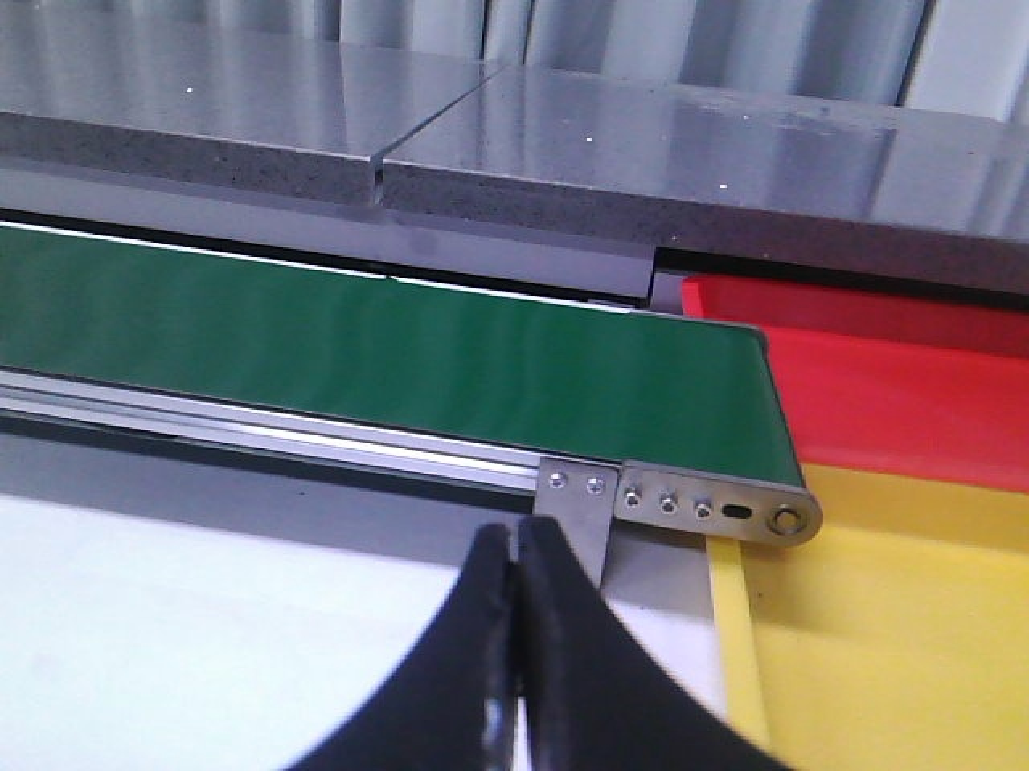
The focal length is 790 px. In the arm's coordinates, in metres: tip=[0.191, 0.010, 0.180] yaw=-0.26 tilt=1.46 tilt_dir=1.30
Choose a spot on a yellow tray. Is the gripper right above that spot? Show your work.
Yellow tray: at (877, 638)
Spot straight below the gripper: below the image
Gap right in the image ≈ 0.164 m
Gap up in the image ≈ 0.163 m
Image right, in the arm's axes = (cos(yaw), sin(yaw)) = (cos(-0.26), sin(-0.26)) = (0.966, -0.257)
Image up, in the arm's axes = (-sin(yaw), cos(yaw)) = (0.257, 0.966)
Move = gap right × image right + gap up × image up = 0.164 × (0.966, -0.257) + 0.163 × (0.257, 0.966) = (0.200, 0.115) m
New position = tip + move = (0.191, 0.010) + (0.200, 0.115) = (0.391, 0.125) m
Length of the move = √(0.200² + 0.115²) = 0.231 m
Lined up (within 0.02 m)? 0.231 ≥ 0.02, so no
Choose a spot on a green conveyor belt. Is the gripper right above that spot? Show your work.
Green conveyor belt: at (383, 352)
Spot straight below the gripper: below the image
Gap right in the image ≈ -0.061 m
Gap up in the image ≈ 0.260 m
Image right, in the arm's axes = (cos(yaw), sin(yaw)) = (cos(-0.26), sin(-0.26)) = (0.966, -0.257)
Image up, in the arm's axes = (-sin(yaw), cos(yaw)) = (0.257, 0.966)
Move = gap right × image right + gap up × image up = -0.061 × (0.966, -0.257) + 0.260 × (0.257, 0.966) = (0.008, 0.267) m
New position = tip + move = (0.191, 0.010) + (0.008, 0.267) = (0.199, 0.277) m
Length of the move = √(0.008² + 0.267²) = 0.267 m
Lined up (within 0.02 m)? 0.267 ≥ 0.02, so no
